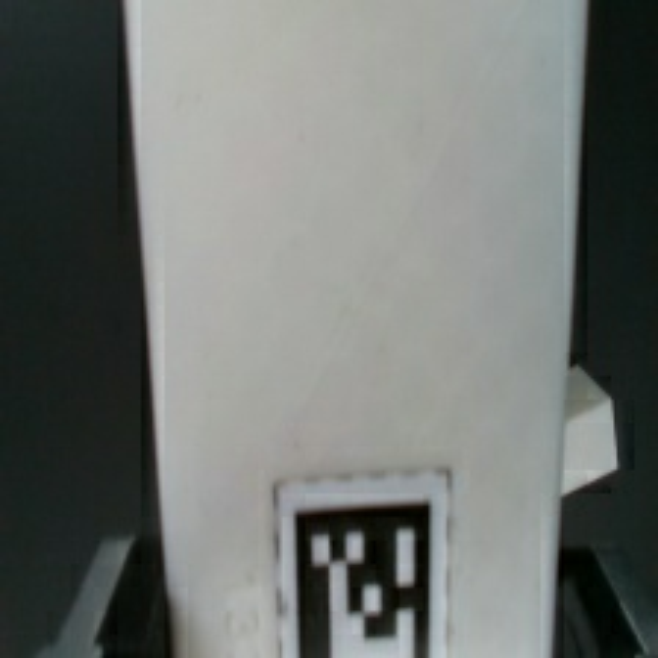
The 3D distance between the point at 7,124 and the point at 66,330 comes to 2.3 in.
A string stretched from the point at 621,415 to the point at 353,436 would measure 9.3 in.
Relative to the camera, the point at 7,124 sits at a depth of 8.5 in.
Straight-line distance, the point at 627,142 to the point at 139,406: 9.9 in.
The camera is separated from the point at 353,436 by 2.5 in.
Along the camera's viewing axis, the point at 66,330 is 9.1 in out.
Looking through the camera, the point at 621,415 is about 9.6 in away.
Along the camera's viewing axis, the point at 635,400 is 9.6 in out.
